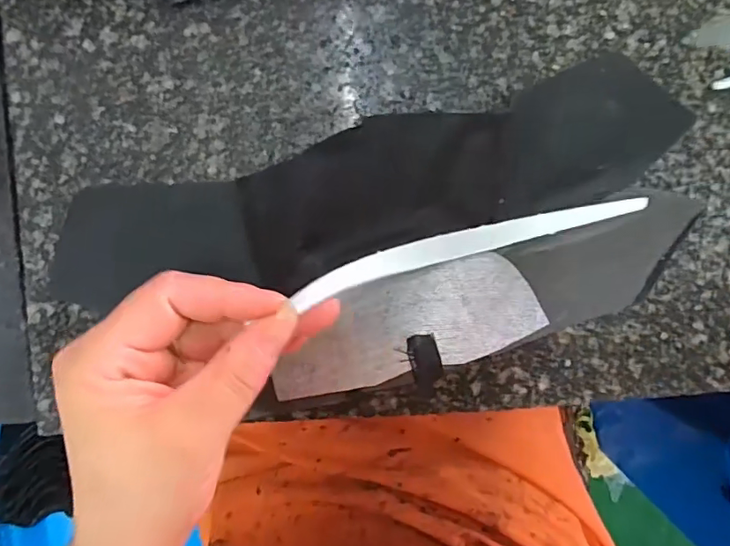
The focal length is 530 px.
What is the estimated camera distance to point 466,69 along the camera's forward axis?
27.6 cm

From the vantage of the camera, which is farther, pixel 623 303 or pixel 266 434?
pixel 266 434

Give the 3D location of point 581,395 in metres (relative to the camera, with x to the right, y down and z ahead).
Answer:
(0.122, 0.069, 0.297)

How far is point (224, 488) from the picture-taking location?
0.40 m

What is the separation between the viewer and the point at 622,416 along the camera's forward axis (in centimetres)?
102.0

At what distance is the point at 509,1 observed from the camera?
0.901ft

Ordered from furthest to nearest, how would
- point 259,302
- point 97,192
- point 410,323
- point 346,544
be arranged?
point 346,544 → point 97,192 → point 410,323 → point 259,302

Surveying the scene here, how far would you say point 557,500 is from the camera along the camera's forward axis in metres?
0.39

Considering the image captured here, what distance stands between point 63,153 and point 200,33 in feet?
0.31

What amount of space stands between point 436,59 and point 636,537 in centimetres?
125.6

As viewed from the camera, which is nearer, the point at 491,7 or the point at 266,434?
the point at 491,7

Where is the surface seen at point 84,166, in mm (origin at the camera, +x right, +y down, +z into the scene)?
(-145, -55, 272)

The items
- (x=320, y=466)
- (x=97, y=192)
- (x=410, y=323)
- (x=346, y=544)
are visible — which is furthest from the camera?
(x=320, y=466)

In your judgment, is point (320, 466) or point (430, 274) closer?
point (430, 274)

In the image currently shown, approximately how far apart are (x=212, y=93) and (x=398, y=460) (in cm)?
27.5

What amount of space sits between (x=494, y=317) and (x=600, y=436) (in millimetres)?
975

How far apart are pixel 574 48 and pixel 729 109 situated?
3.64 inches

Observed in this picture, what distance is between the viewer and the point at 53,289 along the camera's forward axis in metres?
0.28

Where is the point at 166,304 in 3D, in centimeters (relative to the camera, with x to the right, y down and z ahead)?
(-6.9, 1.1, 18.3)

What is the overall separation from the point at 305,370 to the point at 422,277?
0.253 ft

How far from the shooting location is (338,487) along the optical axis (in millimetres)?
381

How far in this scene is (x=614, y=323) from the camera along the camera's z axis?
0.964 ft

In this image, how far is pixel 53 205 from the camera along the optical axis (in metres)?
0.27
